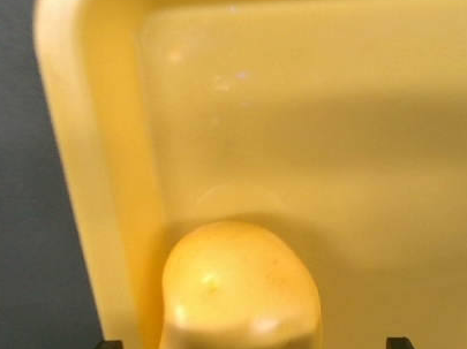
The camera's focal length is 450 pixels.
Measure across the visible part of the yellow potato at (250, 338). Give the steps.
True size: about 6.1 cm
Opposite edges: (161, 332), (320, 344)
Apparent size = sqrt((320 - 161)^2 + (344 - 332)^2) = 159 px
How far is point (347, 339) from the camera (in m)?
0.216
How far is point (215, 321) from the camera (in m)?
0.157
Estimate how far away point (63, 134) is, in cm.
15.3
